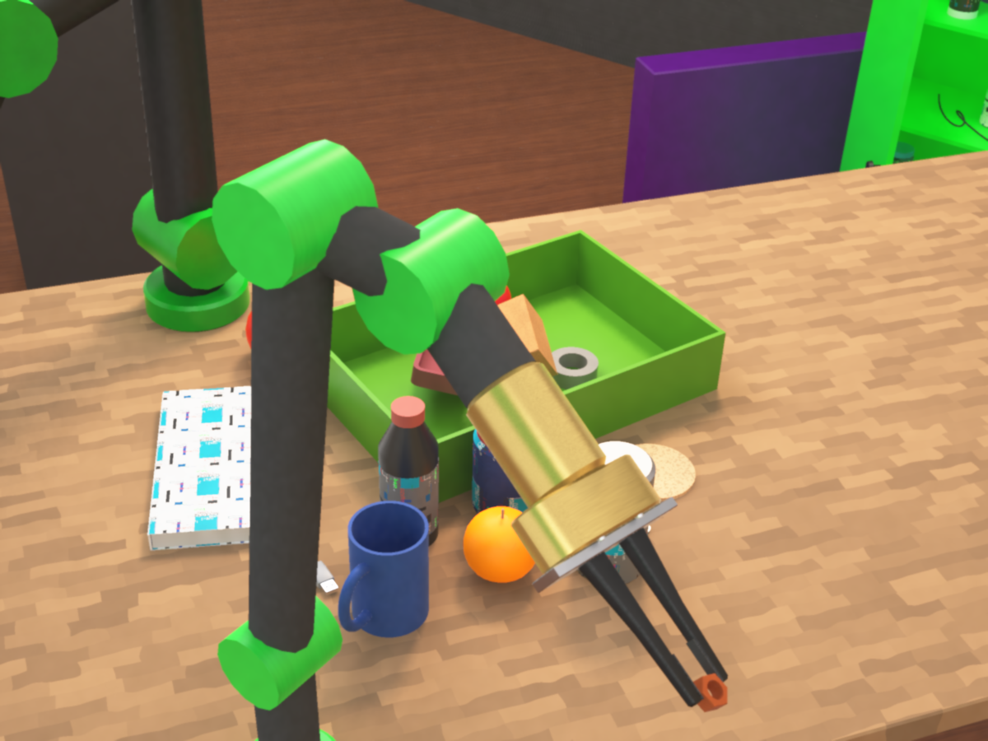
### distance from camera to point (x=659, y=398) in m? Tell me briefly.
Maybe 1.41 meters.

### distance from camera to the nut @ (x=715, y=690) in m? Tell me briefly.
Maybe 0.67 meters.

### distance from camera to the mug @ (x=389, y=576) in m? Tell me briefly.
Maybe 1.10 meters.

### distance from camera to point (x=178, y=327) in m? Tell me briefly.
Maybe 1.51 meters.

### distance from camera to the bottle @ (x=410, y=461) in m? Tell me briefly.
Maybe 1.17 meters.

### distance from camera to point (x=771, y=437) in m? Tell me briefly.
Maybe 1.39 meters.

